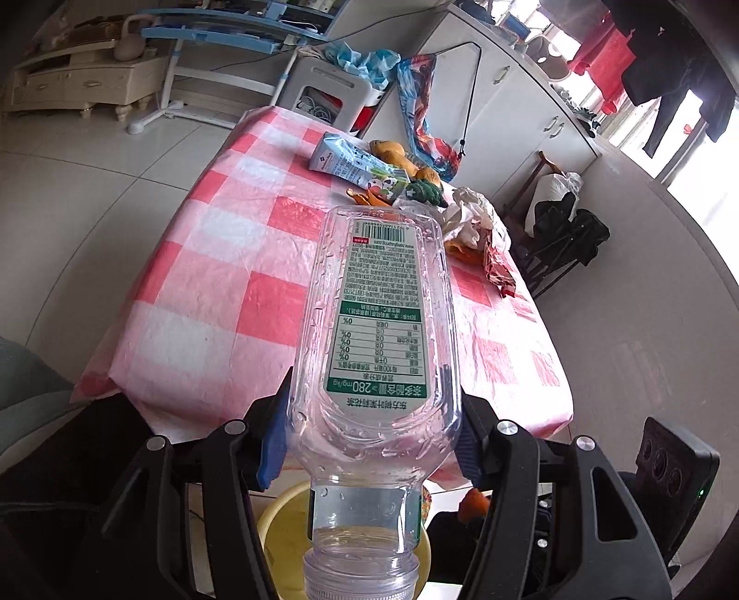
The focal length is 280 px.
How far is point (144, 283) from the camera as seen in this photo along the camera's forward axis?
0.14 meters

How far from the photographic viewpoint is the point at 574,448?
5.7 centimetres

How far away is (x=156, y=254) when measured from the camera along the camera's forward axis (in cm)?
15.8

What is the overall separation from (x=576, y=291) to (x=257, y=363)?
1526 millimetres

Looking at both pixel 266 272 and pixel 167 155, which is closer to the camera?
pixel 266 272

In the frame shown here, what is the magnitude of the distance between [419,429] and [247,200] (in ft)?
0.79

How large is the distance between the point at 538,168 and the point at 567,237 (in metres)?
0.52

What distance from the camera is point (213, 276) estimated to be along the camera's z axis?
0.576 feet

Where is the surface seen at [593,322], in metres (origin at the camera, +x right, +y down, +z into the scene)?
(1.108, 0.112, 1.073)

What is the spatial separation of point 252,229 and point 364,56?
1.15 m

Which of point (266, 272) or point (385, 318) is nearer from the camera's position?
point (385, 318)

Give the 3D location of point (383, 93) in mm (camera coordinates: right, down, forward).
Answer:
(67, -892, 993)

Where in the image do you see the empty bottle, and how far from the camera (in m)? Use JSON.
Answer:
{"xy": [383, 323], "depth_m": 0.099}

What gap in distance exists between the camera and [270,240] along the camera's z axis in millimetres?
224

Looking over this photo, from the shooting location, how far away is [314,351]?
0.319 ft

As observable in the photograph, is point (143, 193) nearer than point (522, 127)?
Yes

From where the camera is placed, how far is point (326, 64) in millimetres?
854

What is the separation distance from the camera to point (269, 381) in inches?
6.13
